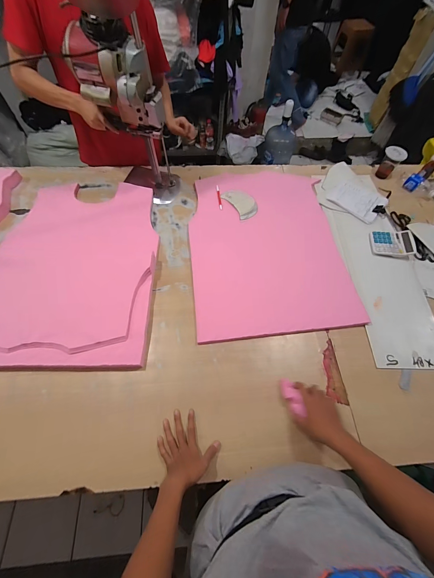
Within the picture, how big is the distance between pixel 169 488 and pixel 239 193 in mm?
1005

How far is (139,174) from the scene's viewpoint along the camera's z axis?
1126mm

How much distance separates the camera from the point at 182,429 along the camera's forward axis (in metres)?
0.652

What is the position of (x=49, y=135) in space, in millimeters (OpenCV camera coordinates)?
(-1213, -1107, 1835)

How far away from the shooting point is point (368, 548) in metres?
0.281

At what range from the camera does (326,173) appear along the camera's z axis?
1.191m

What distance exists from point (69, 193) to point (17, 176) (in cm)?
24.7

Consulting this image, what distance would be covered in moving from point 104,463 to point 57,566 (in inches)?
36.34

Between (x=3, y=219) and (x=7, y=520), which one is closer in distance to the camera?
(x=3, y=219)

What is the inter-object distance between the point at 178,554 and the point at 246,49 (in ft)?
8.264

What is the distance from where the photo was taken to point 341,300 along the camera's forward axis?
0.816 meters

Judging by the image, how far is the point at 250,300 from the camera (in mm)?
833

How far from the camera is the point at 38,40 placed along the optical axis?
0.772 meters

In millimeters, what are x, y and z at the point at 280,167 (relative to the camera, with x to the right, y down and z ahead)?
(305, -580, 1191)

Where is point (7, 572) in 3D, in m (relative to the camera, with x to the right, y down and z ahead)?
(-0.864, 1.170, 1.030)

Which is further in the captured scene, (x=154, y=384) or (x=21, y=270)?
(x=21, y=270)

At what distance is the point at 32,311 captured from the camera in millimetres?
766

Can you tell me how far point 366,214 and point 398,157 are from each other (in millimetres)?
340

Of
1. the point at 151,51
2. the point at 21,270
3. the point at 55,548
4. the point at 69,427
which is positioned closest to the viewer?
the point at 69,427

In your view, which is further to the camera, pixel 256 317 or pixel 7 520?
pixel 7 520

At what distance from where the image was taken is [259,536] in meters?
0.312

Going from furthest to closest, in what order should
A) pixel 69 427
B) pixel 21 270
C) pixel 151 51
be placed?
pixel 151 51 > pixel 21 270 > pixel 69 427

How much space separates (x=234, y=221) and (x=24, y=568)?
168.4 centimetres
